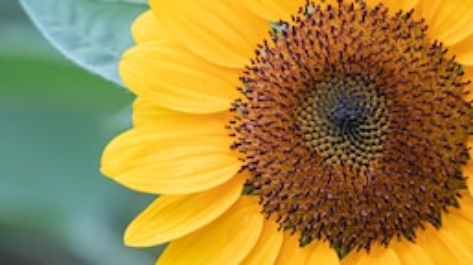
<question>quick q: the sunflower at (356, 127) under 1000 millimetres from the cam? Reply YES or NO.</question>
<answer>YES</answer>
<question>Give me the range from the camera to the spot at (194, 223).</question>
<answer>approx. 588 millimetres</answer>
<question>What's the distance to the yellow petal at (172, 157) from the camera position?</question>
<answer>approx. 590 millimetres</answer>
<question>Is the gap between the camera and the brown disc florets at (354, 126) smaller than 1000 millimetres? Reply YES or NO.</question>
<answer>YES</answer>
